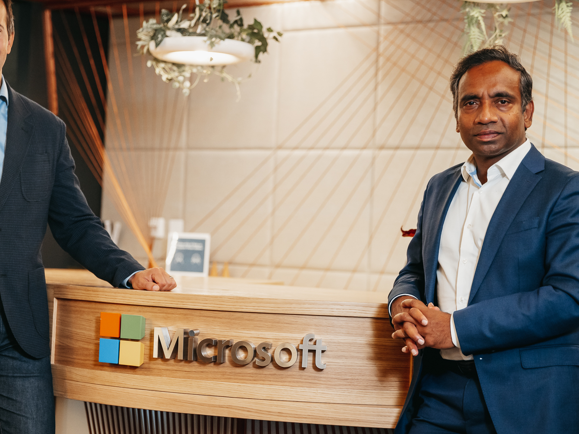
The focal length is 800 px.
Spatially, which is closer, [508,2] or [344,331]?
[344,331]

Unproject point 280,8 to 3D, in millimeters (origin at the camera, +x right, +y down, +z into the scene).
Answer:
(-64, -1374, 5267)

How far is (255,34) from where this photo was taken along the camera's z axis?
3.86m

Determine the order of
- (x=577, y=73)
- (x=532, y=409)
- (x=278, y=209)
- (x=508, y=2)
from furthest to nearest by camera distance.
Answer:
1. (x=278, y=209)
2. (x=577, y=73)
3. (x=508, y=2)
4. (x=532, y=409)

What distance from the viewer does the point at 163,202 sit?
563 cm

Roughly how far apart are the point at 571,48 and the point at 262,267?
89.2 inches

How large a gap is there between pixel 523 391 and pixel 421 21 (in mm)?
3349

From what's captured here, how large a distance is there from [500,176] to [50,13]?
415 centimetres

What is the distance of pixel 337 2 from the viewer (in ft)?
16.7

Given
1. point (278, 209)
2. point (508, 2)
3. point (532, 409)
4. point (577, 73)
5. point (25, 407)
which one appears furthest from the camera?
point (278, 209)

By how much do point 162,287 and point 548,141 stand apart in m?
2.80

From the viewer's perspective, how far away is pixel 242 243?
5.33 m

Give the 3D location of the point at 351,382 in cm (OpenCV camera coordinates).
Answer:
(17, 47, 226)

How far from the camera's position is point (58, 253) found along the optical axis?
5309 mm

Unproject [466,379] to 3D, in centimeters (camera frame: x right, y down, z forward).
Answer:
(42, 39, 194)

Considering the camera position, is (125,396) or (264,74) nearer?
(125,396)

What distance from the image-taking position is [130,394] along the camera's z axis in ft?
7.66

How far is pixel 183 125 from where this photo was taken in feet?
18.3

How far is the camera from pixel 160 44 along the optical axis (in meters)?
3.56

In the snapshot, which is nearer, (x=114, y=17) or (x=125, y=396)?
(x=125, y=396)

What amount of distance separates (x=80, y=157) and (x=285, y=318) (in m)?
3.72

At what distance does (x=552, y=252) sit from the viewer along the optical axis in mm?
1850

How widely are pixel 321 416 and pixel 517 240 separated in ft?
2.44
